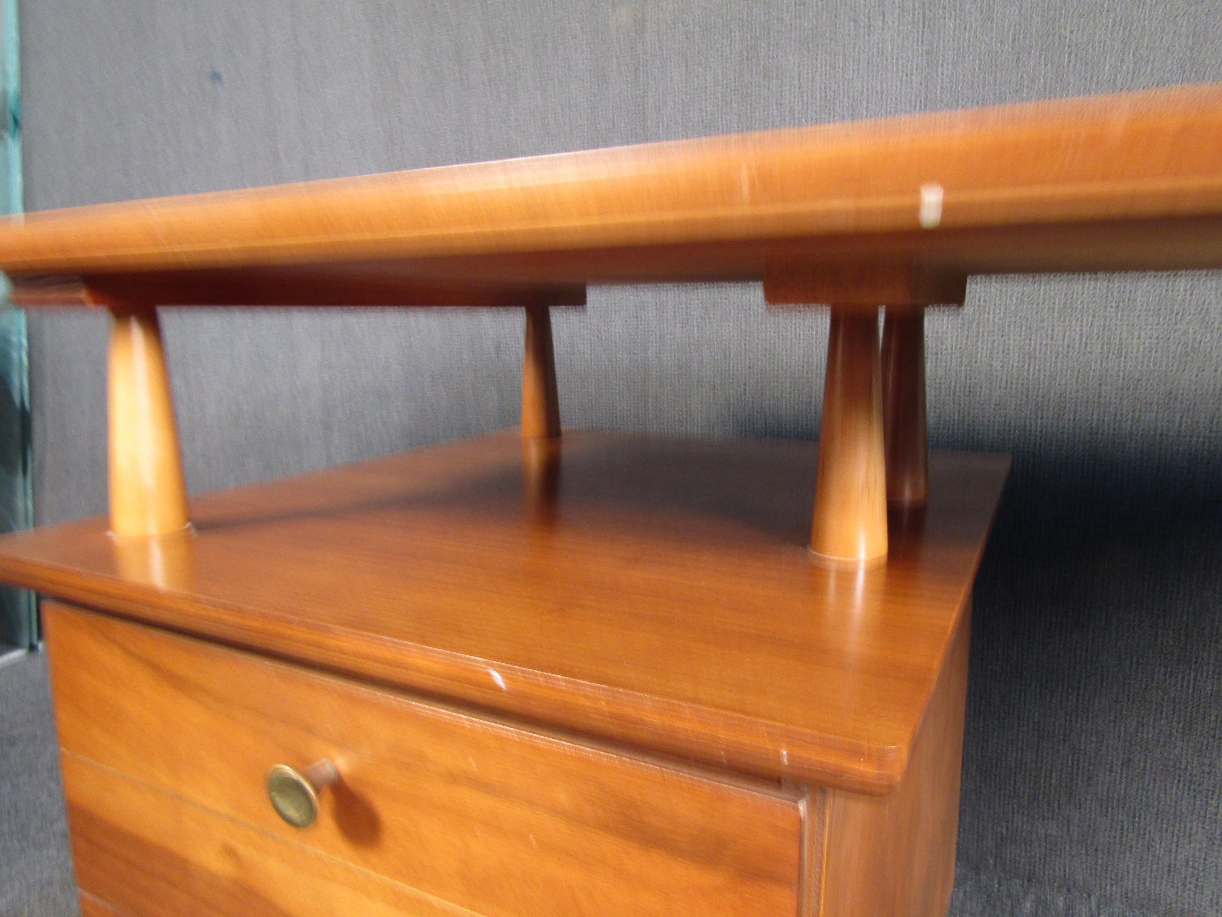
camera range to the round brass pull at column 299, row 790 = 47 cm.
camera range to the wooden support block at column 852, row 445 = 48 cm.
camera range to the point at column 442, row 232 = 40 cm.
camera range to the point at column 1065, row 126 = 31 cm.
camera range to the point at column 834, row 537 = 50 cm.
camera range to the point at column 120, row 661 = 54 cm.
